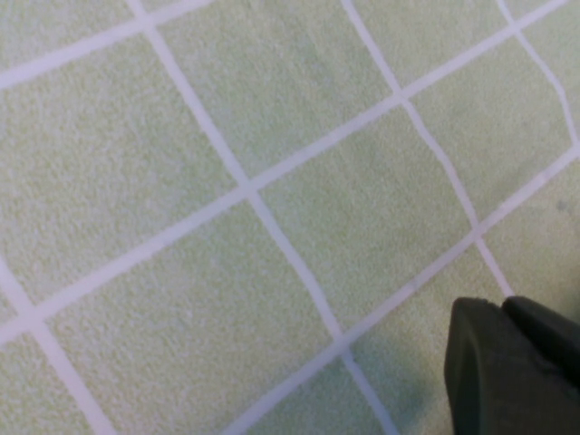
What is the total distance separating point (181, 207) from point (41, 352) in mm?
36

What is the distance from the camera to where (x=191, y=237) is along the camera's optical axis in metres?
0.108

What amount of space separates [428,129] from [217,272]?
6.4cm

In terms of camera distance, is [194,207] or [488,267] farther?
[488,267]

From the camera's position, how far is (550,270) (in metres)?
0.144

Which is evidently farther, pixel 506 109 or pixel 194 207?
pixel 506 109

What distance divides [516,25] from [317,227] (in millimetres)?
87

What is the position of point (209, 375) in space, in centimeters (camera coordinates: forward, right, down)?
(10.5, -1.5, 2.9)

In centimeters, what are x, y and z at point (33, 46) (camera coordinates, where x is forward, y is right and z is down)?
(10.2, -4.7, -3.3)

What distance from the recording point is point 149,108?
10.9 cm

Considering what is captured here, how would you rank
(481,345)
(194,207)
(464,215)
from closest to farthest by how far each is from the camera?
(481,345) → (194,207) → (464,215)

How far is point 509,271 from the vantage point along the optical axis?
0.139 m

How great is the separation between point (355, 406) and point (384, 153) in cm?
5.7

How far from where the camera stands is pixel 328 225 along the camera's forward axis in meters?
0.120

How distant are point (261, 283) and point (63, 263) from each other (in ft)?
0.123

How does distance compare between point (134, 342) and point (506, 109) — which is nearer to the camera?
point (134, 342)

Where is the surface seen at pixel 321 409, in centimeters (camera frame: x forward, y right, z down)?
(11.4, 0.7, 3.8)

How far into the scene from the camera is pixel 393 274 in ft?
0.410

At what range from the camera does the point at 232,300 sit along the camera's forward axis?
0.358 feet

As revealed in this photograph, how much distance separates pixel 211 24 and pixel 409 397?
92mm

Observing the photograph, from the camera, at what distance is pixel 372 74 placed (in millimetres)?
131

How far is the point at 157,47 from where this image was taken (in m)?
0.112

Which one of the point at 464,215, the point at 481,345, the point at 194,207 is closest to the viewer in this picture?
the point at 481,345
